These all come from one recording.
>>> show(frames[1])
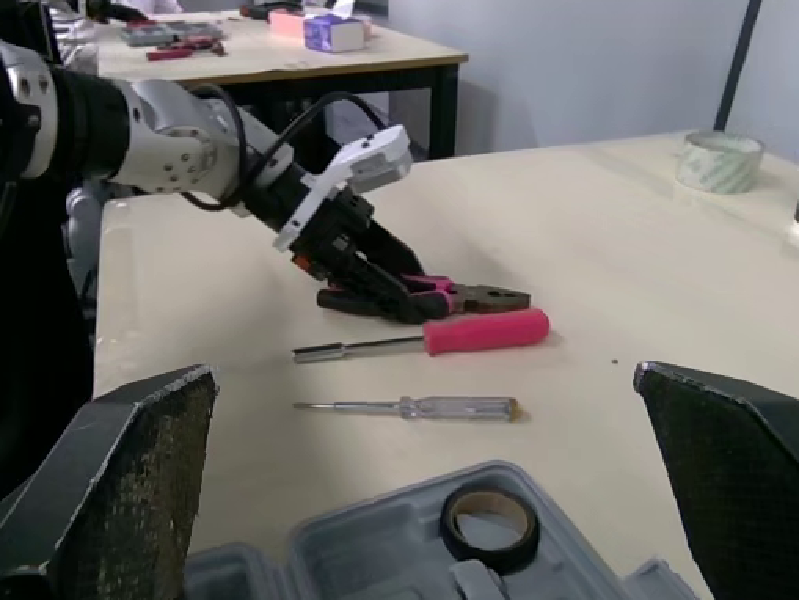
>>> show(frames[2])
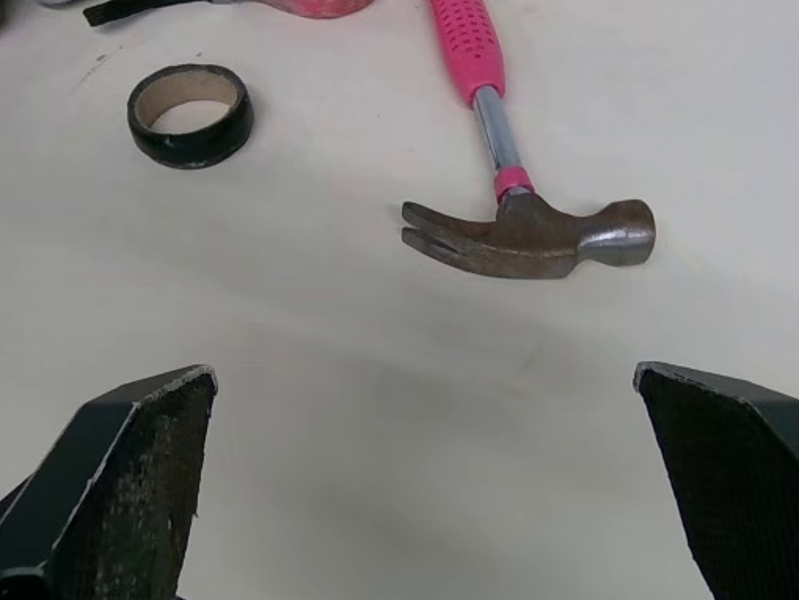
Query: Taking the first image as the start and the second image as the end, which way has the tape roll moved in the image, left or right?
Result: left
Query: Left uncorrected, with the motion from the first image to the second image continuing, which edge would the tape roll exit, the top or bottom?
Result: top
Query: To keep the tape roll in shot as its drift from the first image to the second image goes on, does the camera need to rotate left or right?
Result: left
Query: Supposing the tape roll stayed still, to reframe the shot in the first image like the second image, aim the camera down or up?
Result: down
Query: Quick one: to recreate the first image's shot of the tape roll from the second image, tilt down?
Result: no
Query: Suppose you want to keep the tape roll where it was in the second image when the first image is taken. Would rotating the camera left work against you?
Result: yes
